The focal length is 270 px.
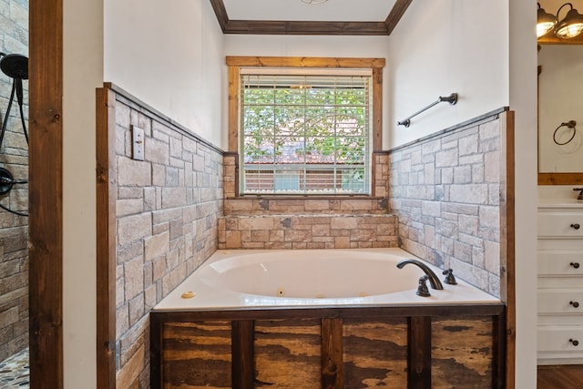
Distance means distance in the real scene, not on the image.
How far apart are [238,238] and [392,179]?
1.52 metres

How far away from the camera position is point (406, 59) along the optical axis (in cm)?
221

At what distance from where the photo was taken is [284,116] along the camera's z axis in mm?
2543

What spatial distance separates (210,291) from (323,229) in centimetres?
123

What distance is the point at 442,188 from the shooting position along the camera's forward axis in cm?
173

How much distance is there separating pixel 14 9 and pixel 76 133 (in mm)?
1503

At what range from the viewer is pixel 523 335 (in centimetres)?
124

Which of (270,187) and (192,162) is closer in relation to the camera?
(192,162)

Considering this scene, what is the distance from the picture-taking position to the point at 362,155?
262cm

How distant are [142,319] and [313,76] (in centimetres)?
234

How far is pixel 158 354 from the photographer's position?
1157 mm

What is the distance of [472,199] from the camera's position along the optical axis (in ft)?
4.72

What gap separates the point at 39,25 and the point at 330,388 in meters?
1.73

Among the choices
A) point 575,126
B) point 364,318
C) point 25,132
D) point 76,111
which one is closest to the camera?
point 76,111

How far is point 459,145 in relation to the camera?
1546 millimetres

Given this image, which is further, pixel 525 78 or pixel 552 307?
pixel 552 307

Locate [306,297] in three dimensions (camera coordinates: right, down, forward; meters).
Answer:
(0.12, 0.81, 2.11)

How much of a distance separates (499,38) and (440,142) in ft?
2.05

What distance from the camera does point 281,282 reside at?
2094 mm

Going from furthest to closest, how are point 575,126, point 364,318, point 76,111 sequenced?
1. point 575,126
2. point 364,318
3. point 76,111

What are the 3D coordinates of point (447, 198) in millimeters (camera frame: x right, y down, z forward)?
(968, 23, 1667)

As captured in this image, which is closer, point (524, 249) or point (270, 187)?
point (524, 249)

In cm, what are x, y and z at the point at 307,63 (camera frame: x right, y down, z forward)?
(15, -122, 251)
